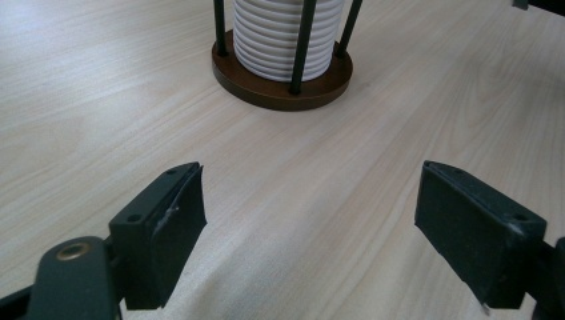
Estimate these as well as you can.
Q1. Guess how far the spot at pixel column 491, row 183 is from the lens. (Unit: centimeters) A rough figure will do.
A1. Approximately 18 centimeters.

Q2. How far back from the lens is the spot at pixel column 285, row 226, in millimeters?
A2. I'd estimate 143 millimeters.

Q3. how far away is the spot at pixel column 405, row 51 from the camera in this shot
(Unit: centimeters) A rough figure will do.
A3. Roughly 28 centimeters.

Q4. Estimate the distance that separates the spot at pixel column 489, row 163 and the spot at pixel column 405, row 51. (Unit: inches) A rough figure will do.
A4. Straight line: 5 inches.

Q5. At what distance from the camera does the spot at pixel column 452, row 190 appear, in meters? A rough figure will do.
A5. Approximately 0.07 meters.

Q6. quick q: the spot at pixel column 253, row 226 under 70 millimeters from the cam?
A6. No

